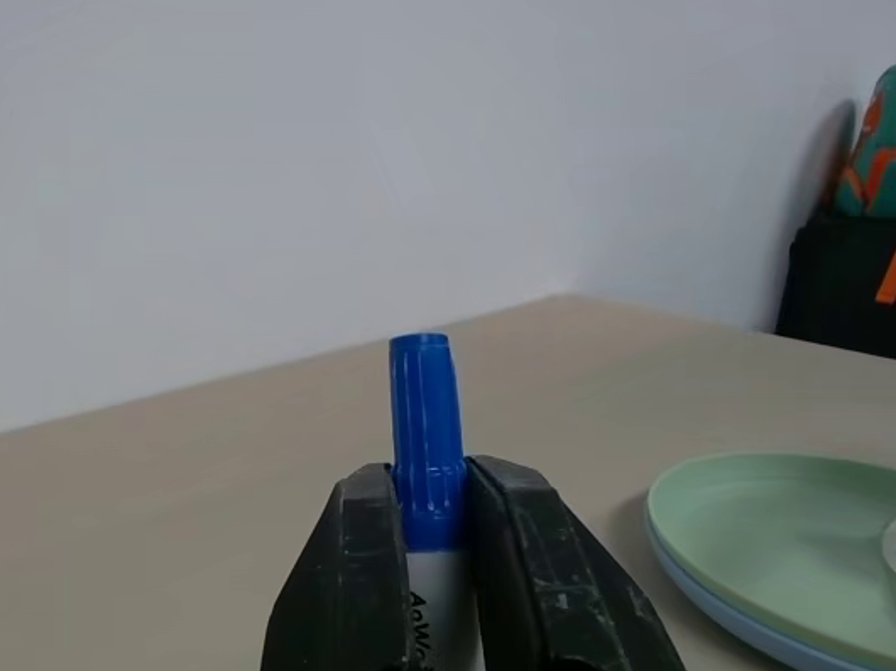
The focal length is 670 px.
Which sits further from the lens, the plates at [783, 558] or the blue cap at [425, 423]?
plates

